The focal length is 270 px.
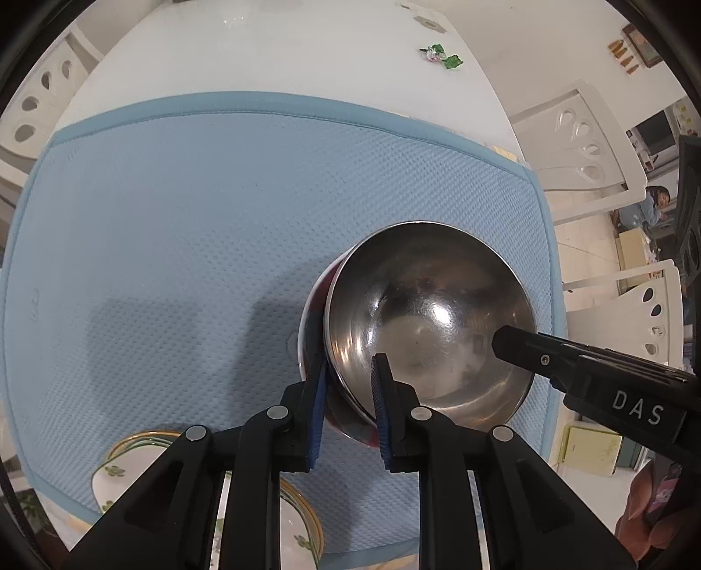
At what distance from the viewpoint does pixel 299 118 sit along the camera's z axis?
8.53 inches

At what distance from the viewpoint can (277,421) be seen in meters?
0.072

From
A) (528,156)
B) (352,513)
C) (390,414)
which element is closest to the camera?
(390,414)

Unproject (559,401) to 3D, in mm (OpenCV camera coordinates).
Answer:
(289, 147, 259)

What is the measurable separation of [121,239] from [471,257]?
0.266 meters

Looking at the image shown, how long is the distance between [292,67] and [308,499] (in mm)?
445

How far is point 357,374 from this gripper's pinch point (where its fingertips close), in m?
0.013

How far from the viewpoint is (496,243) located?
0.814 ft

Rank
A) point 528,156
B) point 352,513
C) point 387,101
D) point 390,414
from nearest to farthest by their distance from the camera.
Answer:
1. point 390,414
2. point 352,513
3. point 387,101
4. point 528,156

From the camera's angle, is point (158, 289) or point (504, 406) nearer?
point (504, 406)

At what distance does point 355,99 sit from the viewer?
242 mm

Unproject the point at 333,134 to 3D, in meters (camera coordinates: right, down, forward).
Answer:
(-0.013, -0.148, 0.221)

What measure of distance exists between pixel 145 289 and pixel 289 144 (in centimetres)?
17.3

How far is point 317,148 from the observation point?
216 mm

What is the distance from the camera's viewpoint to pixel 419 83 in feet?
0.917

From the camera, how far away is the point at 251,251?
0.627ft

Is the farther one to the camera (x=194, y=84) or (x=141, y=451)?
(x=194, y=84)

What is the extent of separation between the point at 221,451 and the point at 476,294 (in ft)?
0.508

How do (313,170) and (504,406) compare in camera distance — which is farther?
(313,170)

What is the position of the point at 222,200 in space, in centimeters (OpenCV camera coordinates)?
(-9.9, -7.4, 19.1)

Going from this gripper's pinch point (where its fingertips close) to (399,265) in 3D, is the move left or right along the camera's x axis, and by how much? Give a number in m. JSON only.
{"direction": "right", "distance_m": 0.030}

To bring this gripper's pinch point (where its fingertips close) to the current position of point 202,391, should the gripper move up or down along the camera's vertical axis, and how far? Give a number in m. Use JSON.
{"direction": "down", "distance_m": 0.037}

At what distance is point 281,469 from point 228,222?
0.589 ft

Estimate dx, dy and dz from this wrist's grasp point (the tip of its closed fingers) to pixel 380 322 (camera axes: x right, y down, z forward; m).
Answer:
(0.020, -0.018, 0.024)

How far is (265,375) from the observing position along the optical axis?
0.181 meters

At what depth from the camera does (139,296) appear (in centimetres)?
16.6

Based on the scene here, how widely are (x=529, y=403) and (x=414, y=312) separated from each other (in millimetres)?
228
